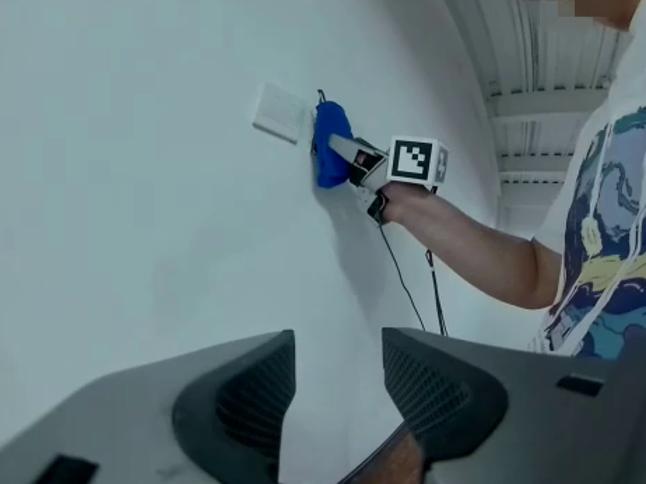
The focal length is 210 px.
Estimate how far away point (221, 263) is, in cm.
28.0
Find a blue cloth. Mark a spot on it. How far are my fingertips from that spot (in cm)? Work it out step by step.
Where the fingertips would meet: pixel (350, 324), depth ≈ 11.0 cm
Blue cloth: pixel (332, 122), depth ≈ 35.7 cm
Ahead = object depth - fingertip depth = 35.7 - 11.0 = 24.7 cm
Right of the fingertips ≈ -1.5 cm
Down from the fingertips ≈ -24.3 cm
Distance = √(ahead² + right² + down²) = √(24.7² + (-1.5)² + (-24.3)²) = 34.7 cm
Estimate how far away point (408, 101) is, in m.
0.684
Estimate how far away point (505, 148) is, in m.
3.529
